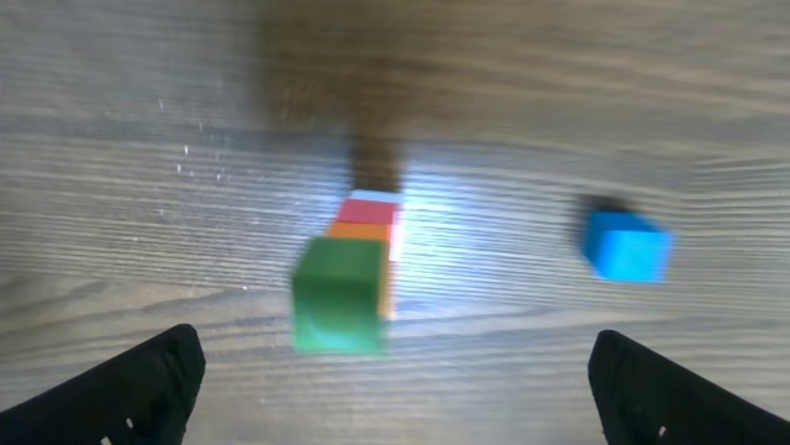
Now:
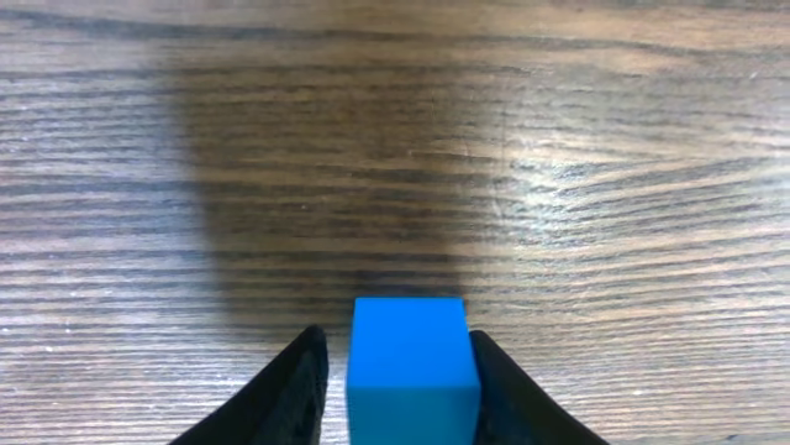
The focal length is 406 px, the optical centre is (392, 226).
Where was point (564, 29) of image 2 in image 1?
[703, 100]
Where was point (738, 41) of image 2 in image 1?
[771, 110]
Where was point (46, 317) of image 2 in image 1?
[440, 207]
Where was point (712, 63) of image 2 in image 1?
[760, 118]
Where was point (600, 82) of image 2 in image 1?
[714, 121]
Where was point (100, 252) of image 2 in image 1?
[482, 176]
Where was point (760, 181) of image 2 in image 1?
[780, 170]
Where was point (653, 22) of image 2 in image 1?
[738, 101]
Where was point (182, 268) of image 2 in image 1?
[515, 187]
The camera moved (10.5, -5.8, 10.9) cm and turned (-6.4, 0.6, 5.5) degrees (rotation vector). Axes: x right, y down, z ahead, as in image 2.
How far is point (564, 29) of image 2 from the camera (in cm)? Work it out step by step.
In image 1: (703, 100)
Lens distortion: small
With the camera's turn undone = (703, 100) rotated by (6.4, -0.6, -5.5) degrees = (694, 19)
Disparity in x = 694 - 564 = 130 px
Pixels from centre = 694 - 392 = 302 px
Depth = (focal length * move right - pixels from centre * move ahead) / disparity = (406 * 10.5 - 302 * 10.9) / 130 = (4263 - 3291.8) / 130 = 971.2 / 130 = 7.5 cm
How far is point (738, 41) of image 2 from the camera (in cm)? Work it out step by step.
In image 1: (771, 110)
Lens distortion: small
With the camera's turn undone = (771, 110) rotated by (6.4, -0.6, -5.5) degrees = (764, 23)
Disparity in x = 764 - 738 = 26 px
Pixels from centre = 764 - 392 = 372 px
Depth = (focal length * move right - pixels from centre * move ahead) / disparity = (406 * 10.5 - 372 * 10.9) / 26 = (4263 - 4054.8) / 26 = 208.2 / 26 = 8.0 cm
